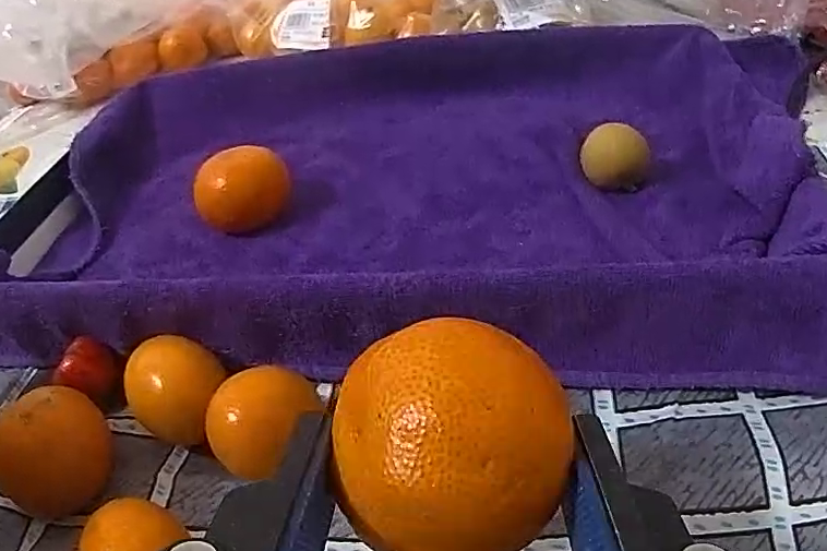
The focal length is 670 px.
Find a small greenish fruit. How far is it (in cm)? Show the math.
Position in the image: (613, 154)
Edge pixels: (579, 157), (650, 157)
Span in pixels = 650 − 579 = 71 px
Actual span ≈ 2.8 cm
Depth = focal length × actual span ÷ span in pixels = 670 × 2.8 ÷ 71 = 26.4 cm
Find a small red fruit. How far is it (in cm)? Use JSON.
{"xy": [87, 363], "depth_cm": 20.0}
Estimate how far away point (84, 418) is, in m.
0.17
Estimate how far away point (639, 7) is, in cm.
35.3
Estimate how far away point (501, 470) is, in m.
0.09
